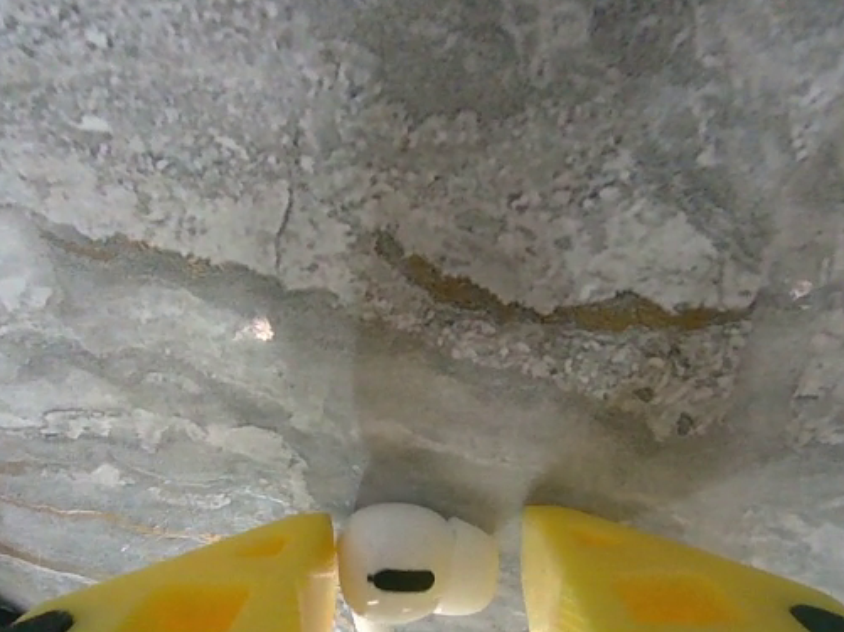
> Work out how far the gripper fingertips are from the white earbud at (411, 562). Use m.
Estimated at 0.007m.
